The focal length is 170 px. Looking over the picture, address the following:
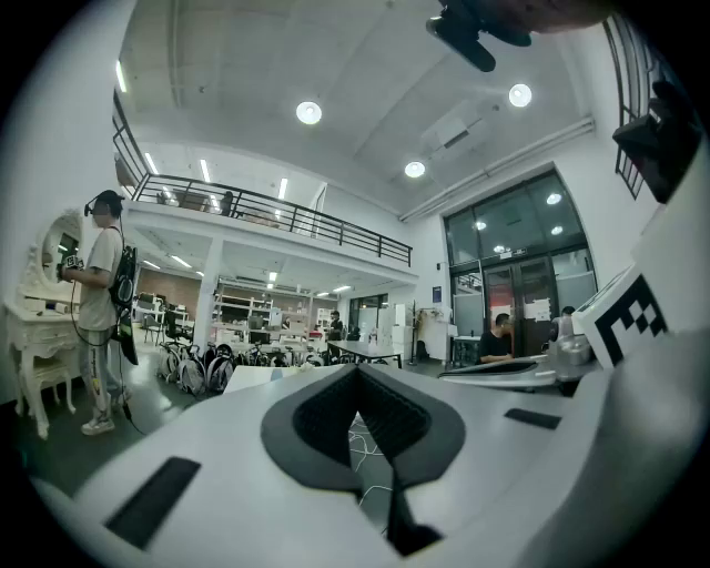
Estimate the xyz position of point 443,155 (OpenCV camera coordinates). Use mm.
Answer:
(2346, -3359, 3498)

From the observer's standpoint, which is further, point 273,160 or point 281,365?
point 273,160

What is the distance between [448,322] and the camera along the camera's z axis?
153.15 inches

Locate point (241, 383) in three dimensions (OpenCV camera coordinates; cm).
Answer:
(-55.2, 49.3, 65.7)

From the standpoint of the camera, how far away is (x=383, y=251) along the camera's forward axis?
4919mm

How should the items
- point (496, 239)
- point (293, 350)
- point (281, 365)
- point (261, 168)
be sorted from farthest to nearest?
point (261, 168)
point (496, 239)
point (293, 350)
point (281, 365)

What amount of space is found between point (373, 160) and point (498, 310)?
518.6cm

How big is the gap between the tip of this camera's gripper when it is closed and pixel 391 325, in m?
5.41

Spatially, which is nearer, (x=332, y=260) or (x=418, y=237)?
(x=332, y=260)

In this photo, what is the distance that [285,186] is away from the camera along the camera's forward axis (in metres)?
5.24

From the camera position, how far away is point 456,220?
4577 millimetres

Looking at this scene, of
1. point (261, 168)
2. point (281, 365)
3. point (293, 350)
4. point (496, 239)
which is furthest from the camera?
point (261, 168)

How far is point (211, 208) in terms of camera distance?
281.7cm

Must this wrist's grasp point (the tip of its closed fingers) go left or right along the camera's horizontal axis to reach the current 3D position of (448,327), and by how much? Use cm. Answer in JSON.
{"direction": "right", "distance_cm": 237.1}

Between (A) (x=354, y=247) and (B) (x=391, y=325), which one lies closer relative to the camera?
(A) (x=354, y=247)

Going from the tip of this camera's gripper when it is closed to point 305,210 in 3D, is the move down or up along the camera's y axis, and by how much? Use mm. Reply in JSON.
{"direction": "up", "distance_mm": 1786}

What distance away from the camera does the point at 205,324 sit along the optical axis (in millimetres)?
2279

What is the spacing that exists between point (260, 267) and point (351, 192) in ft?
11.55

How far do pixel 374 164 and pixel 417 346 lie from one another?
5.46m

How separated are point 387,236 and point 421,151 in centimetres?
266.8

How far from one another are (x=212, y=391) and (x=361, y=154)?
19.520 feet

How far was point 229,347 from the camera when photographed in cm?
236.5

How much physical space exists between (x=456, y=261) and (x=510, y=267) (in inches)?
60.81

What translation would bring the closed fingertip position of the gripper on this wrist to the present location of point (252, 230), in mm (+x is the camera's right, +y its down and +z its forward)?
(-1986, -1078, 2784)

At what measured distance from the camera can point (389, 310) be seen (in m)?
5.43

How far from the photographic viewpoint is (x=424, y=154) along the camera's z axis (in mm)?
3769

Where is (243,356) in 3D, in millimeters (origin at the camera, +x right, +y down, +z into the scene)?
(-1641, 1098, 2109)
